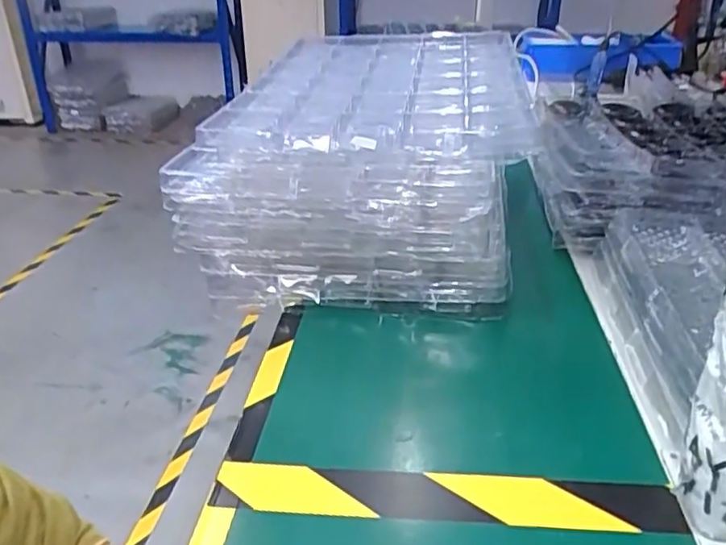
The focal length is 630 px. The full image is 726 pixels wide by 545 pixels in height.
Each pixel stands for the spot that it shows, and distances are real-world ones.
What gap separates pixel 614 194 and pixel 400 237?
0.274 metres

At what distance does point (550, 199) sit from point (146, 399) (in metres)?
1.358

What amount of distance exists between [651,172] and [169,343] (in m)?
1.583

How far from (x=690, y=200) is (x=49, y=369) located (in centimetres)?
180.1

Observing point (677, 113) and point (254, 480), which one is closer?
point (254, 480)

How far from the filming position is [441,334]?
61.4cm

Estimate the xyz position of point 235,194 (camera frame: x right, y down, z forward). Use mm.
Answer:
(-112, -68, 553)

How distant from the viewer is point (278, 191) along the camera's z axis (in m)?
0.563

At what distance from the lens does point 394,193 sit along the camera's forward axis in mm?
562

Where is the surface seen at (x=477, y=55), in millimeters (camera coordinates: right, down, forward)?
(155, -294, 855)

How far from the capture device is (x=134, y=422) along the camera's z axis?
1673 millimetres

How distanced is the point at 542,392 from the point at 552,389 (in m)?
0.012

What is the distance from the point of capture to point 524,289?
28.90 inches

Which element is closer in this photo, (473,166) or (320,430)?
(473,166)

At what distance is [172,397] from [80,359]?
1.358ft

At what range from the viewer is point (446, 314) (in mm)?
605

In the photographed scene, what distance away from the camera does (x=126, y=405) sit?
1.696 metres

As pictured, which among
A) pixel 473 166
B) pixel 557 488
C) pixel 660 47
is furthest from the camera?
pixel 660 47

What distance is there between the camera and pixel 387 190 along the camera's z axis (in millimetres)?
565

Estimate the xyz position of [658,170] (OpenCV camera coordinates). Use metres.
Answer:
(0.323, -0.111, 0.690)

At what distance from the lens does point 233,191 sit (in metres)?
0.550

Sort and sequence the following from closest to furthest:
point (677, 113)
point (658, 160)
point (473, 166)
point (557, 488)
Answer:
point (557, 488) → point (473, 166) → point (658, 160) → point (677, 113)

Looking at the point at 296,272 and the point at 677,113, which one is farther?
the point at 677,113
